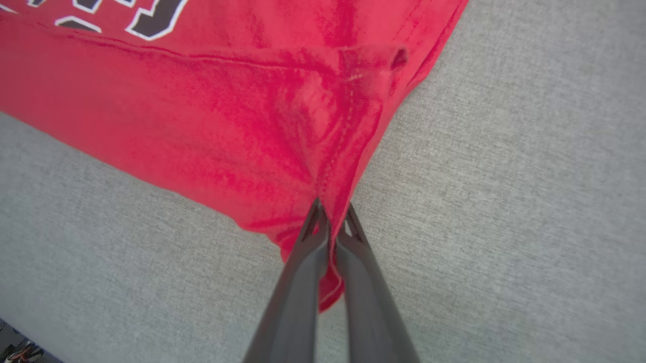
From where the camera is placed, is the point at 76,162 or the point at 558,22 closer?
the point at 558,22

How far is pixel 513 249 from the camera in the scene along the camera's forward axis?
115mm

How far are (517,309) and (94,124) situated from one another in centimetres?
24.0

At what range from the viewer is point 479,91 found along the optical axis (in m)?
0.122

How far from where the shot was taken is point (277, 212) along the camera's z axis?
123 mm

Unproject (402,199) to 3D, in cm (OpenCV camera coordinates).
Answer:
(3.9, 1.0, 12.1)

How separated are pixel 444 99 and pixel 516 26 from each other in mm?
56

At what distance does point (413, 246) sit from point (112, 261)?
0.553 ft

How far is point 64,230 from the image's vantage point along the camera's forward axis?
0.146 metres

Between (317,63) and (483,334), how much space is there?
15.2 cm

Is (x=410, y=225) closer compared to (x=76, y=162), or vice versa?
(x=410, y=225)

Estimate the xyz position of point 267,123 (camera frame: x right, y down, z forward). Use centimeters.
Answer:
(-2.7, -2.9, 12.5)

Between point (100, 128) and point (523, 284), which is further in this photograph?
point (100, 128)

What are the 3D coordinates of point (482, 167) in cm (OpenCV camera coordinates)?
(7.8, -0.6, 11.9)

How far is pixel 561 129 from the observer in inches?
4.60

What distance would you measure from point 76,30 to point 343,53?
160mm

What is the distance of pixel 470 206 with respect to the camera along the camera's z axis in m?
0.118

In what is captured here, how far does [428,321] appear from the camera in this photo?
0.118m

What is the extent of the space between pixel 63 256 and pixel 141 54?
13.3 centimetres

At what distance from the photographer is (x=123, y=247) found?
139 millimetres

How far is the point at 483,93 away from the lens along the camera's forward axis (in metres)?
0.121
